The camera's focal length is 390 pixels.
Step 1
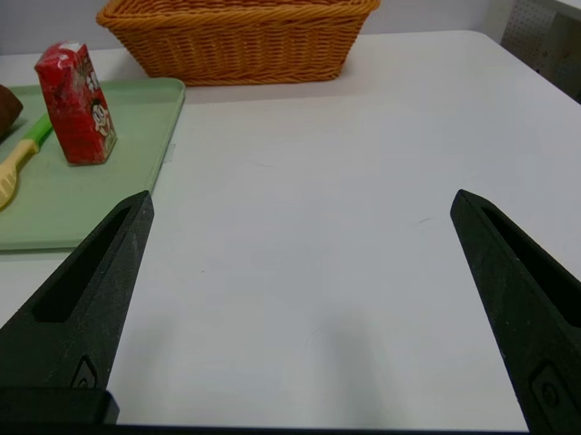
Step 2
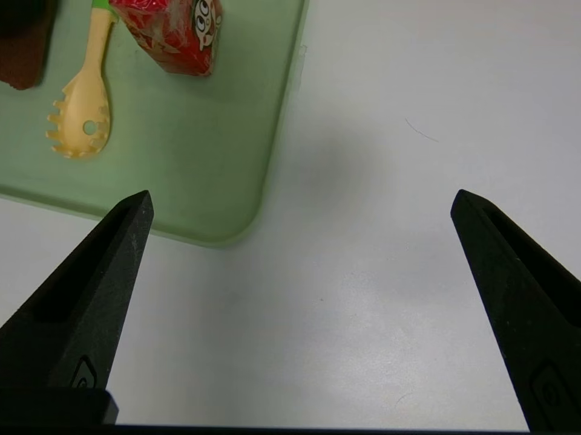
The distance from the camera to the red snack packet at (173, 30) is 190 mm.
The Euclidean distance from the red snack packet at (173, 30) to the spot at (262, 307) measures 169 mm.
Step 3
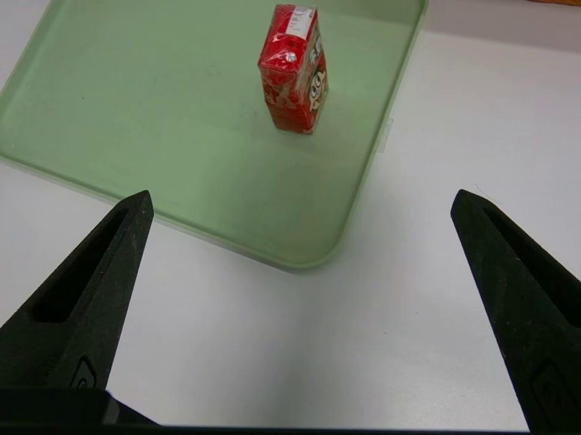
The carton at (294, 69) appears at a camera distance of 241 mm.
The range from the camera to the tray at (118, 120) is 363 mm.
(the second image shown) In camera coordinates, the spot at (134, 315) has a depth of 261 mm.
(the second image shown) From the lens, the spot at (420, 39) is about 250 mm away.
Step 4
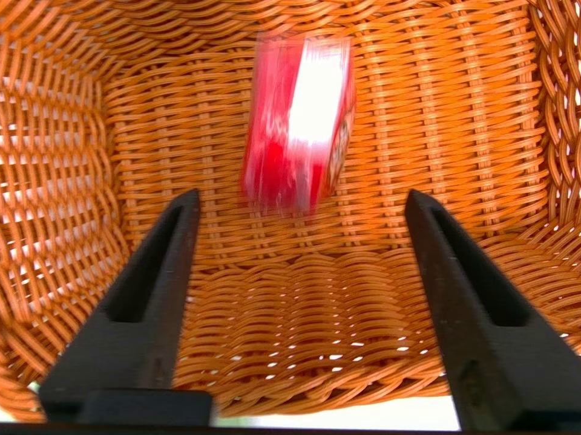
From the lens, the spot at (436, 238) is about 106 mm away.
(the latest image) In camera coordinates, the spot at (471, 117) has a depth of 210 mm.
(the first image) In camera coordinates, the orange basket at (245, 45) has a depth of 412 mm.
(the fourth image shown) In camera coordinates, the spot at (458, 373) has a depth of 89 mm.
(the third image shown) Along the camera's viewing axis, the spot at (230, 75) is 353 mm out.
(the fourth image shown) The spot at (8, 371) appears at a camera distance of 151 mm.
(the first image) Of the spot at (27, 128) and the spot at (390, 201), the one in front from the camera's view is the spot at (390, 201).
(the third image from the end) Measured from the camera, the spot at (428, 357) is 249 mm away.
